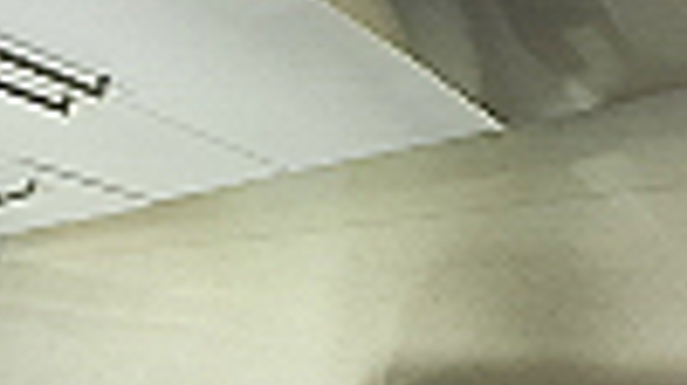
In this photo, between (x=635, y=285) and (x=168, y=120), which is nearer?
(x=635, y=285)

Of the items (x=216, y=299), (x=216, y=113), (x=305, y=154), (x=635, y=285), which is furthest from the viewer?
(x=216, y=299)

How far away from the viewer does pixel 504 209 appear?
1015 mm

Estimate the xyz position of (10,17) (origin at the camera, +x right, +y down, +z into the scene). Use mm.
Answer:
(-416, -219, 764)

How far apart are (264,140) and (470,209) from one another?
0.375 m

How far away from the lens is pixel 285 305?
51.12 inches

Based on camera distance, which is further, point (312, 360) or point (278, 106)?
point (312, 360)

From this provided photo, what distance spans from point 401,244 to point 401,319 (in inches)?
5.34

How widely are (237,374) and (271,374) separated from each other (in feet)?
0.349

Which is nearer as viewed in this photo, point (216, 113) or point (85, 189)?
point (216, 113)

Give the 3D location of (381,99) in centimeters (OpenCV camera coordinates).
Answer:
(5.5, -13.5, 89.4)

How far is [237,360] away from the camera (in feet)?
4.437

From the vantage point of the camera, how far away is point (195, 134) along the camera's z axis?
3.569 feet

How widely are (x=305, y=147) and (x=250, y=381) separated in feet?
1.736

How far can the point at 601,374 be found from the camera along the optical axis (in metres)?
0.860

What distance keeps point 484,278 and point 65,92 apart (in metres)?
0.722

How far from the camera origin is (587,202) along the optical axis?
0.929m

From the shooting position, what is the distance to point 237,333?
1376 mm

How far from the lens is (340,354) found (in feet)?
3.825

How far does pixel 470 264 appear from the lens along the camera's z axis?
1.034 m

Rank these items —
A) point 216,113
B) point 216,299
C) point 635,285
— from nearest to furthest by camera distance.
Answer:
point 635,285 < point 216,113 < point 216,299

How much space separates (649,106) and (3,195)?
1530 millimetres

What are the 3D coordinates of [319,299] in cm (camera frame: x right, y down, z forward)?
(-4.8, 21.0, 123.9)
